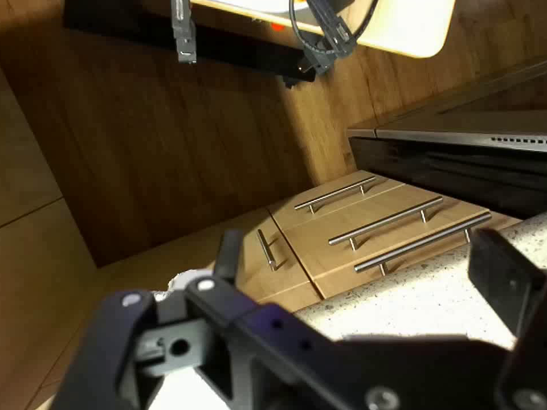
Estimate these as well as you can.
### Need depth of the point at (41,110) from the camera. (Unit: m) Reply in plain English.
The distance between the lens and the point at (41,110) is 1.122 m.

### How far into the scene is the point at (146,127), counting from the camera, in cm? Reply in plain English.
The distance between the lens and the point at (146,127) is 118.0 cm.

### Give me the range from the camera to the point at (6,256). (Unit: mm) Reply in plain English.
The distance between the lens and the point at (6,256) is 770 mm.

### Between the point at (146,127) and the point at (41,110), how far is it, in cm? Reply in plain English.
Taking depth into account, the point at (41,110) and the point at (146,127) are 26.7 cm apart.

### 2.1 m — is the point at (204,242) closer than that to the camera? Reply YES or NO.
YES

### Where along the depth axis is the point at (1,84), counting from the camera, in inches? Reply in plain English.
Seen from the camera, the point at (1,84) lies at a depth of 39.9 in.

